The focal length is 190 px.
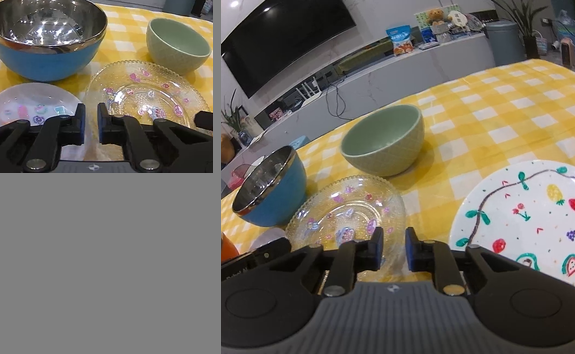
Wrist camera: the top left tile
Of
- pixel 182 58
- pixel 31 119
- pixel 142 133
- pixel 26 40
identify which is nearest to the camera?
pixel 142 133

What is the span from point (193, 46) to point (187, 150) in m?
0.242

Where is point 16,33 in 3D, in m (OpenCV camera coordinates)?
(-0.101, -0.057, 0.194)

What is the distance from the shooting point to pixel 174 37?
0.941ft

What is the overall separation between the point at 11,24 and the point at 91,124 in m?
0.142

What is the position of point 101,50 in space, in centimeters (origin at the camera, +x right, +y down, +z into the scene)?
(-0.7, -5.2, 27.7)

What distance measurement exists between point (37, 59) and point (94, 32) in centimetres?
7.3

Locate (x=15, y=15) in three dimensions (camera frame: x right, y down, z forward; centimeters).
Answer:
(-10.6, -8.0, 19.6)

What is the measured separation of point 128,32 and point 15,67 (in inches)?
8.71

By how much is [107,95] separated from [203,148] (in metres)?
0.142

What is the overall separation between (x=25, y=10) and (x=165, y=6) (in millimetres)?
1623

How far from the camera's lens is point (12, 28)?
19.3cm

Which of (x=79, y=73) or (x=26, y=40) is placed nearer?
(x=26, y=40)

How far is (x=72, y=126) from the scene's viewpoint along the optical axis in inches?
4.11

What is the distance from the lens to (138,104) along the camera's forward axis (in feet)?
0.700

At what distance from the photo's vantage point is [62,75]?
0.619 feet

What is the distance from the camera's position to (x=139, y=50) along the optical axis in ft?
0.974

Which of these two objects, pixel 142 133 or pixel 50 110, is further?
pixel 50 110

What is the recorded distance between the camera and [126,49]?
294 millimetres

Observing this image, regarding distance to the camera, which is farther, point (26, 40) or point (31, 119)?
point (26, 40)

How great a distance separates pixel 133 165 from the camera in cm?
6.6

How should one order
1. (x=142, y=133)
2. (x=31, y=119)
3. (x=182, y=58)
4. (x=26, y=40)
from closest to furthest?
(x=142, y=133) → (x=31, y=119) → (x=26, y=40) → (x=182, y=58)

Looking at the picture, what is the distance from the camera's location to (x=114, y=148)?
16.2 centimetres
